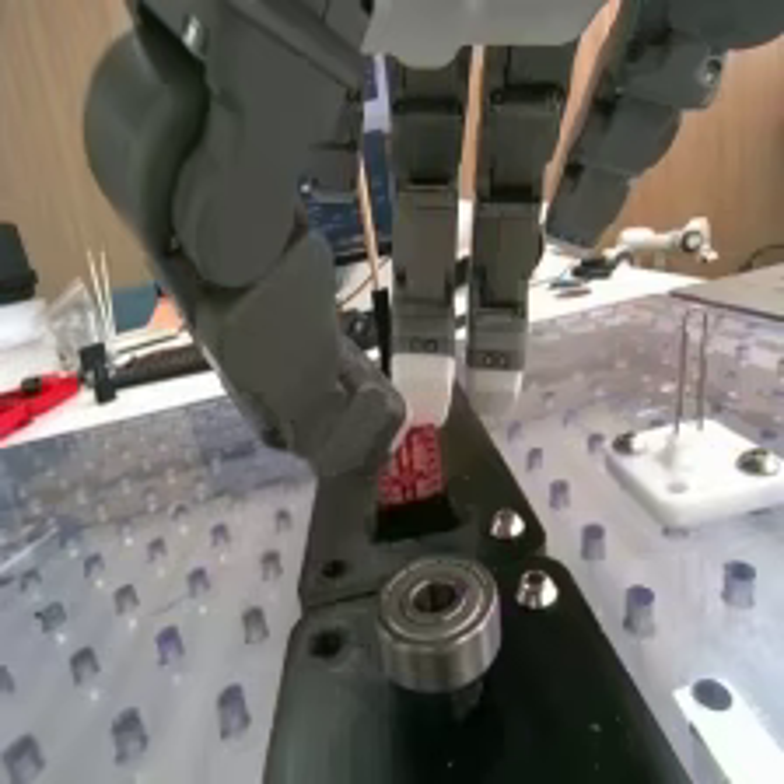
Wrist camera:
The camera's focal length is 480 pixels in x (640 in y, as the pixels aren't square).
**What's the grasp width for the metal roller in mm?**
~22 mm

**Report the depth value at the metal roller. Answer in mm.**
~85 mm

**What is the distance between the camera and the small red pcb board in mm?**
~147 mm

